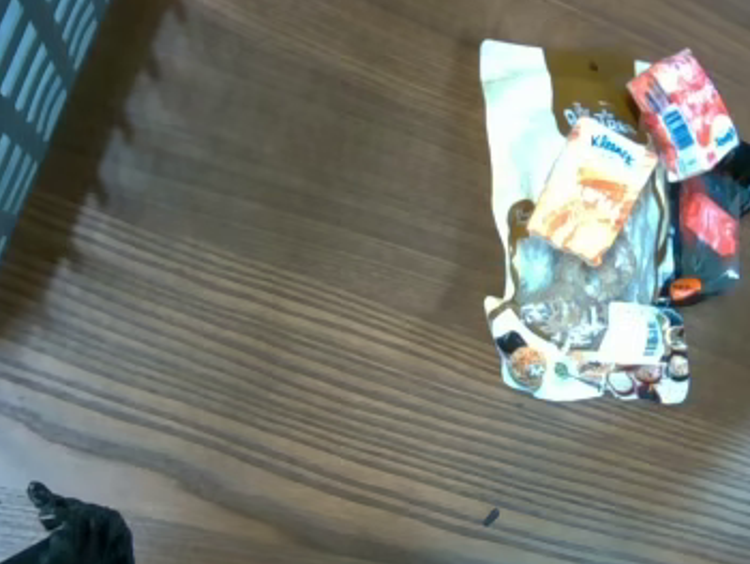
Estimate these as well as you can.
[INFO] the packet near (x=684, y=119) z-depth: 17in.
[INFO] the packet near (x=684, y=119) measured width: 2in.
